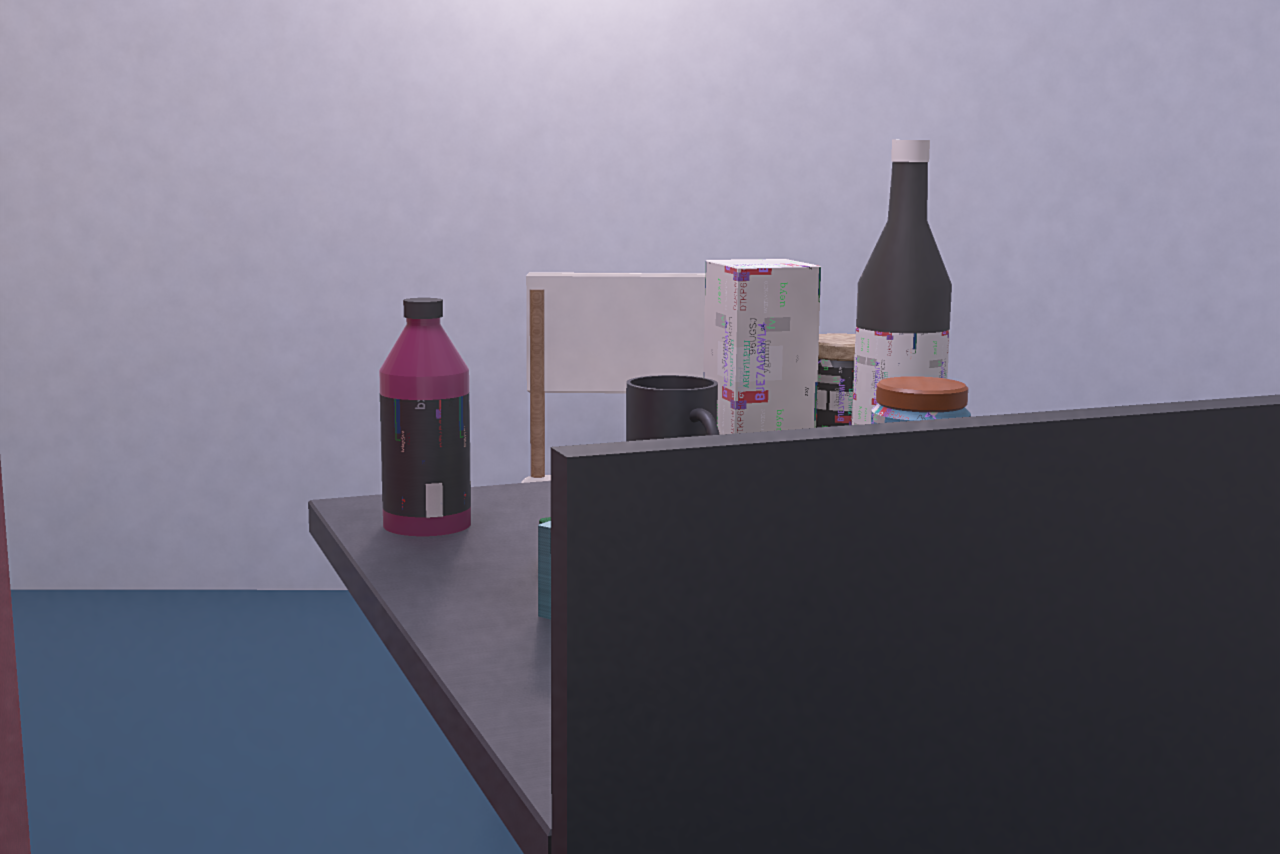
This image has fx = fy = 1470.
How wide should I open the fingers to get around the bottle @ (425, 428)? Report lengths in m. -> Close to 0.067 meters.
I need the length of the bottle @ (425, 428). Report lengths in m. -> Probably 0.180 meters.
